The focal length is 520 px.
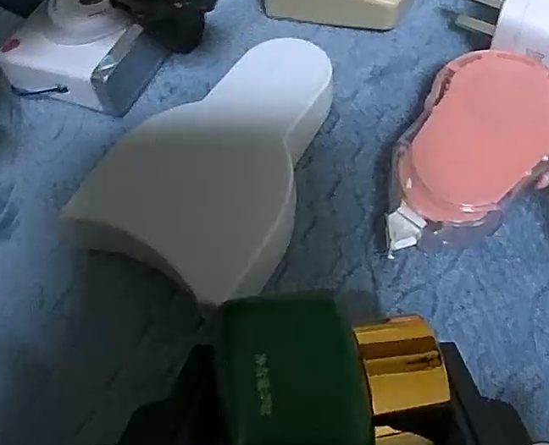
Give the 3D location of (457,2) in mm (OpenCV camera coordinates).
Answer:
(68, -85, 180)

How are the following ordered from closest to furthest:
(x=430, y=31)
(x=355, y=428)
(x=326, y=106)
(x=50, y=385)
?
(x=355, y=428), (x=50, y=385), (x=326, y=106), (x=430, y=31)

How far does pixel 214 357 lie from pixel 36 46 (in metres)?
0.12

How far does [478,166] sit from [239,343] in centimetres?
7.8

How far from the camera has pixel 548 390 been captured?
4.44 inches

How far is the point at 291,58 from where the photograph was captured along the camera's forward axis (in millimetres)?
147

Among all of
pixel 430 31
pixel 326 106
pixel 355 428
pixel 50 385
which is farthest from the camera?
pixel 430 31

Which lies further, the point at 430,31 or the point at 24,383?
the point at 430,31

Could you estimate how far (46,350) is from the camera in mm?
130

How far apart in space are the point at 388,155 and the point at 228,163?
0.158 feet

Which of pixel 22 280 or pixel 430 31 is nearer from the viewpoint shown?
pixel 22 280

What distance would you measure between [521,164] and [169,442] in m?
0.11

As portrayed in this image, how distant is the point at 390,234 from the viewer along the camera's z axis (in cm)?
12.7

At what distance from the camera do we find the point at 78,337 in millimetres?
131

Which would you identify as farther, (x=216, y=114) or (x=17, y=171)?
(x=17, y=171)

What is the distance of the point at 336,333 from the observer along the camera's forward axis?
96mm

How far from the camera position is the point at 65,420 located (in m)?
0.12

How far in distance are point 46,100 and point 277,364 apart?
5.31 inches

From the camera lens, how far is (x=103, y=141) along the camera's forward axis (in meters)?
0.16

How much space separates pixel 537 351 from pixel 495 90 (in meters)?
0.07

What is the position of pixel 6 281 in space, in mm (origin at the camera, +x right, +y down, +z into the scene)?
(-80, 17, 141)

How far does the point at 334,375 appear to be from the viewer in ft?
0.30

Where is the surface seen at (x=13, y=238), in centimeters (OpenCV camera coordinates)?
(-8.1, 0.5, 14.8)
